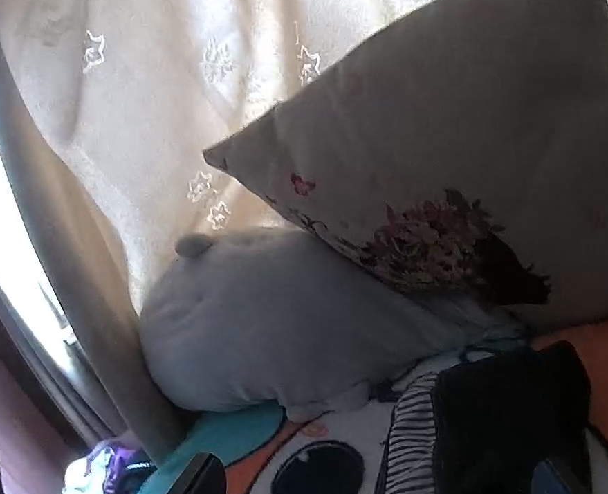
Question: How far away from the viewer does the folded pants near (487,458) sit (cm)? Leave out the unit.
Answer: 20.7

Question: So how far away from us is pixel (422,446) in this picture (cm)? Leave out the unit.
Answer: 24.6

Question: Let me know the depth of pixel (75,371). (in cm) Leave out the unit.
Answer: 125.7

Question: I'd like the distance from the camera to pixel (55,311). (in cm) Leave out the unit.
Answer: 127.8

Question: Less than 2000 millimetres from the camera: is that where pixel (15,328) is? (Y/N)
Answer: Y

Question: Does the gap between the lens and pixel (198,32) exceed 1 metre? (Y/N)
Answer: N

